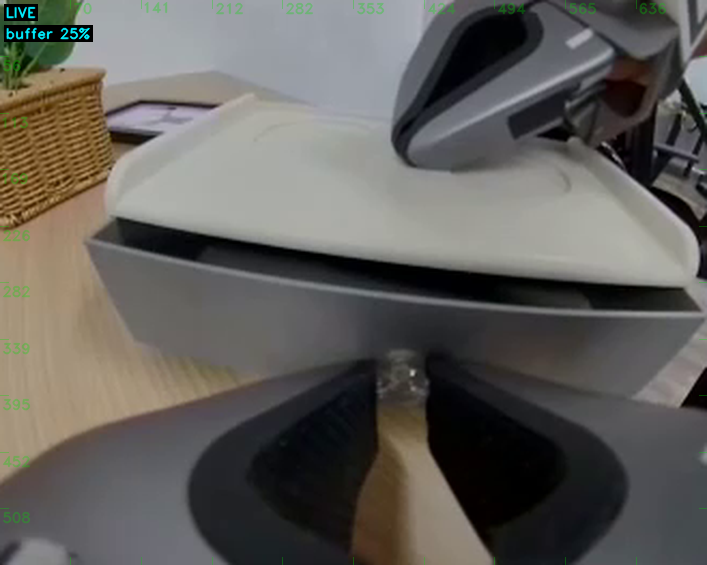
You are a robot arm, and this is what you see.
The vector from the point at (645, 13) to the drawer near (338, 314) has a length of 0.172 m.
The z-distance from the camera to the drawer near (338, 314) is 0.116 m.
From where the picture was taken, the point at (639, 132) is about 0.648 m away.
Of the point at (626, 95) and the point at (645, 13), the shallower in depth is the point at (645, 13).
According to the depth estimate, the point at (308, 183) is 0.127 m from the camera.
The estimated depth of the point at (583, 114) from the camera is 0.140 m.
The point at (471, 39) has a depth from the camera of 0.123 m.
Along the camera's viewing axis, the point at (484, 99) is 0.112 m out.
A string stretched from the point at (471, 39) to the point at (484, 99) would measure 0.046 m.
